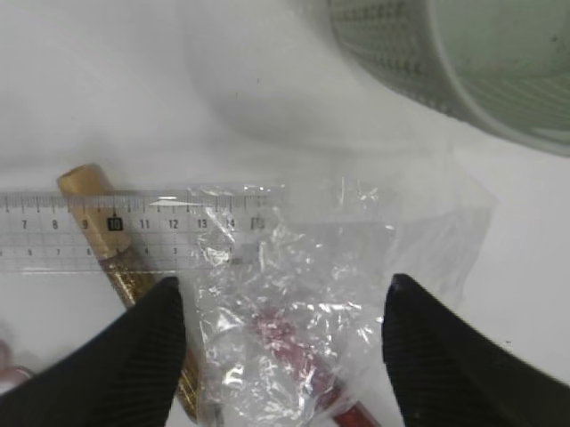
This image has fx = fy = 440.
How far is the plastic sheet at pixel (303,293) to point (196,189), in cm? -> 6.6
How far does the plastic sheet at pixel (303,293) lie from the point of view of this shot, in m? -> 0.193
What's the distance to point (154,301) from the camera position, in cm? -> 9.9
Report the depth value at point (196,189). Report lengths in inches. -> 6.7
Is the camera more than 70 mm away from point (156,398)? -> yes
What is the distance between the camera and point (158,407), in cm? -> 9.6
